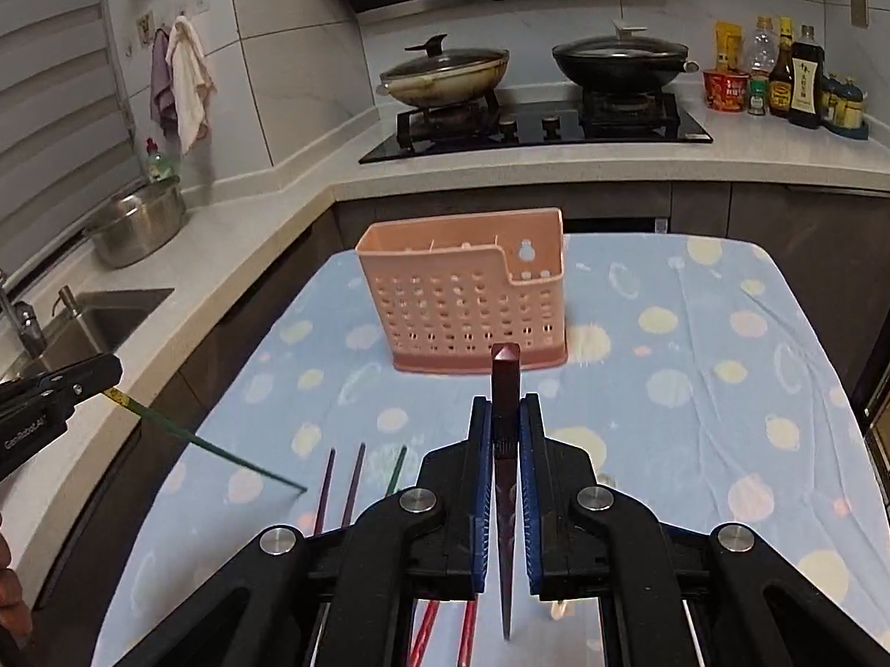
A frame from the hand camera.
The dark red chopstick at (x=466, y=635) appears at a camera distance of 24.7 cm.
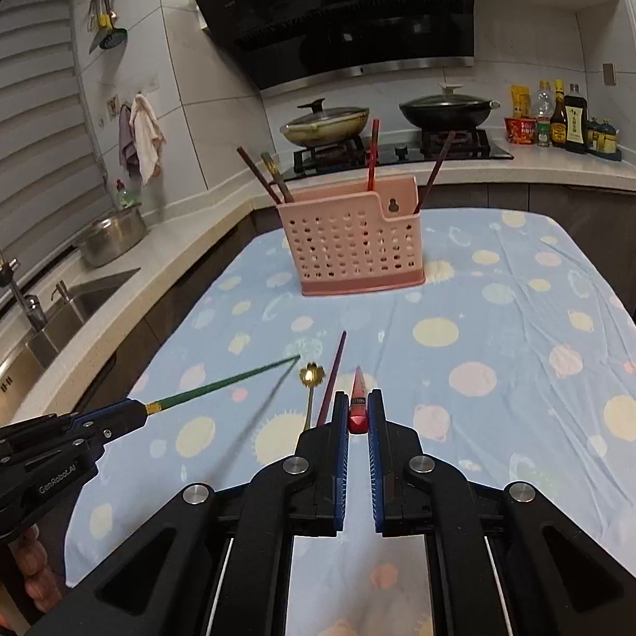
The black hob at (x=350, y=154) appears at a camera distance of 101.0 cm.
